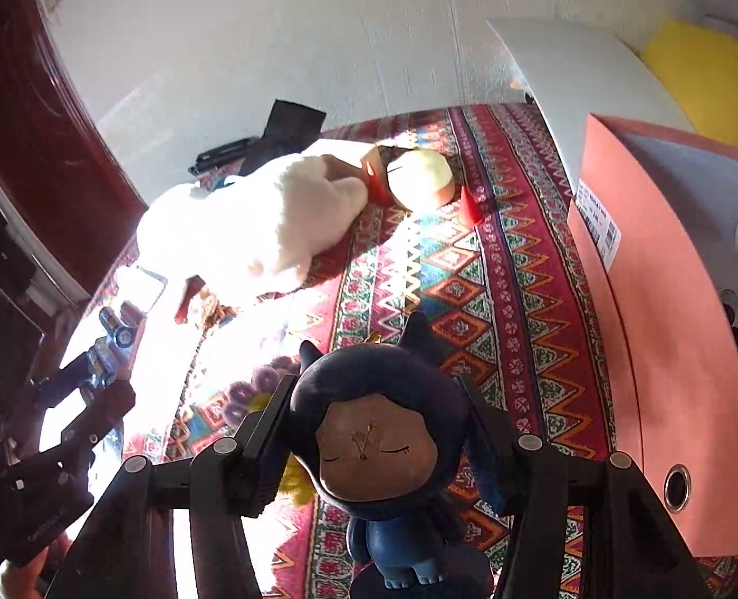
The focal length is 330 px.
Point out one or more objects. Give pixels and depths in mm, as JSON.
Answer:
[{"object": "patterned worktop", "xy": [490, 301], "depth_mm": 271}, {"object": "blue figurine", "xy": [385, 448], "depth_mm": 80}]

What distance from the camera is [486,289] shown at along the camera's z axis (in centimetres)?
28.0

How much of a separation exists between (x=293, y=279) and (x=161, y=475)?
0.898ft

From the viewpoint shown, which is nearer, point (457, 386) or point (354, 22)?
point (457, 386)

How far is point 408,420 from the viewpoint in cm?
8.4

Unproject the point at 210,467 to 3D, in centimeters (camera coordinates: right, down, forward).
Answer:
(-4.0, 4.2, 6.6)

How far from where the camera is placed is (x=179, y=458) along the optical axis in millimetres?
253

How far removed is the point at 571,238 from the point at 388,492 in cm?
32.1

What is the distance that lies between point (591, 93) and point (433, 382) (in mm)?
506

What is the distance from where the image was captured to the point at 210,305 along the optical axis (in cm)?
32.6

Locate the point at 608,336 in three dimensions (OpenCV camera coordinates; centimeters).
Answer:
(19.2, 3.0, 20.9)

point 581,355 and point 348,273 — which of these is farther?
point 348,273

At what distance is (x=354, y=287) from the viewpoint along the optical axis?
322 mm

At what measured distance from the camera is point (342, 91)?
623 mm

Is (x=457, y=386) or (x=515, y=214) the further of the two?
(x=515, y=214)

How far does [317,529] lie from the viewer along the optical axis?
190mm

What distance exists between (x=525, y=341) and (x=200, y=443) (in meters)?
0.305

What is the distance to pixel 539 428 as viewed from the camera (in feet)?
0.643
